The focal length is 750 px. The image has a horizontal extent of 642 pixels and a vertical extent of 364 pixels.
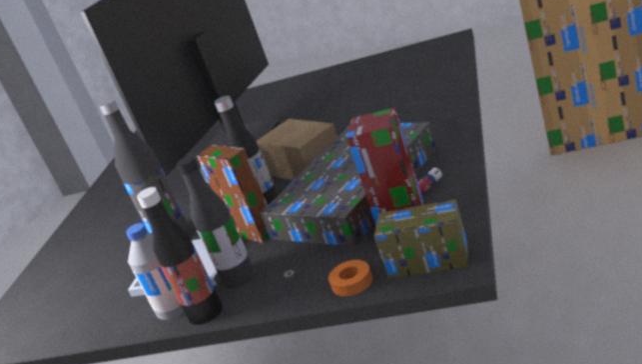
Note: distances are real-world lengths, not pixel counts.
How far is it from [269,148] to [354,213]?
0.36 meters

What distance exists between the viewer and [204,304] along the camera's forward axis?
46.04 inches

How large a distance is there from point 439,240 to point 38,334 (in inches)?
29.10

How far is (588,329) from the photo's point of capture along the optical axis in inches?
71.08

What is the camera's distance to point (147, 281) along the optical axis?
119.4 centimetres

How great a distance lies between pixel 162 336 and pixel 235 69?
32.70 inches

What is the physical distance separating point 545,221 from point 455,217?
4.144 ft

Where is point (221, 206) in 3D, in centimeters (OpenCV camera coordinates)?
(-15.9, 3.9, 119.5)

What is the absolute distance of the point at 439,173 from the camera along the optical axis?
1.34 metres

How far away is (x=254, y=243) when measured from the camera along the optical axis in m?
1.36

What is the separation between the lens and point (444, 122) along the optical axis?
154.4 centimetres

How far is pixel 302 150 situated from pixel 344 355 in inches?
29.83

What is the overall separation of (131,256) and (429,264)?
47.0 centimetres

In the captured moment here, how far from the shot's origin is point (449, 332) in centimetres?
195.1

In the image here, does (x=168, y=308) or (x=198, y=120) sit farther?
(x=198, y=120)

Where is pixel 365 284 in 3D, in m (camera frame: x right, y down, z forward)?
(0.067, 0.153, 1.125)

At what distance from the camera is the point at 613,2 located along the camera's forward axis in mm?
2291

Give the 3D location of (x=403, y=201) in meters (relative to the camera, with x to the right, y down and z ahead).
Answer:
(0.130, 0.031, 1.187)

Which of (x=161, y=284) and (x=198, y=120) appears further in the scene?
(x=198, y=120)

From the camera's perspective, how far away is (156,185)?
1396 millimetres
